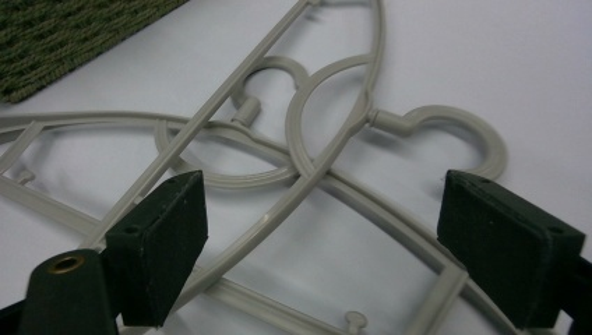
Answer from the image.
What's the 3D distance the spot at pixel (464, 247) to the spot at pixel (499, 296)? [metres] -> 0.015 m
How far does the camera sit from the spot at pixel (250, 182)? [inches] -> 7.4 in
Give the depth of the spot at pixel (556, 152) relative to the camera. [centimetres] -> 18.6 cm
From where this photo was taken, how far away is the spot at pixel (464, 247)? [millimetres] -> 87 mm
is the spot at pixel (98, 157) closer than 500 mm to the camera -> yes
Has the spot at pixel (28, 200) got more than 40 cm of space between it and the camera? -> no
